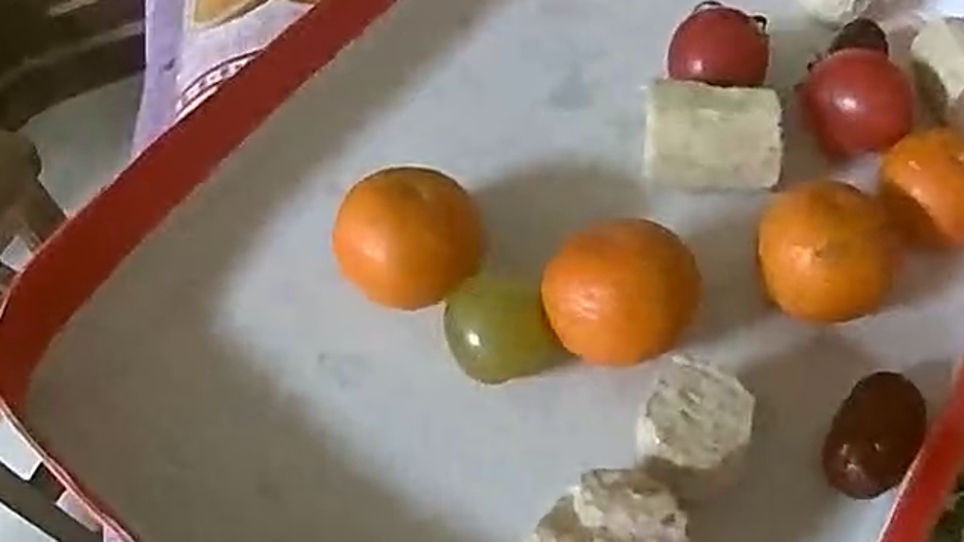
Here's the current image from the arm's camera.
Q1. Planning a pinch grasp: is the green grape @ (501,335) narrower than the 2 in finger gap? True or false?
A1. True.

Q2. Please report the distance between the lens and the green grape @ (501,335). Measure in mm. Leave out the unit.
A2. 208

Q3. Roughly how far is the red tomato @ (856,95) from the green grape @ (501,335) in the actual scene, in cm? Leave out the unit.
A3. 12.0

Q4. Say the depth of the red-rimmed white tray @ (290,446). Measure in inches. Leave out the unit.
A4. 8.4

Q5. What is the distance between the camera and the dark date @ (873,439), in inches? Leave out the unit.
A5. 7.8

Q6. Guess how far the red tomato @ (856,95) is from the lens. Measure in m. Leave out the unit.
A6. 0.238

